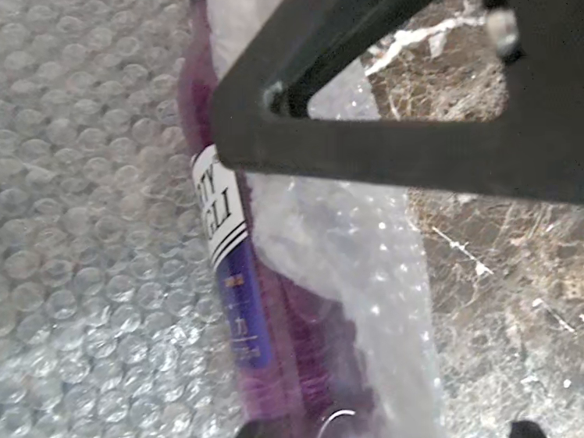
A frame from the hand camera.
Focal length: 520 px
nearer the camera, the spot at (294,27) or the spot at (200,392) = the spot at (294,27)
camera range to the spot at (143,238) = 0.21 metres
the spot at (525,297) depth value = 0.23 metres
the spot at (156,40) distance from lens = 0.22 metres
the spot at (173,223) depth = 0.21 metres
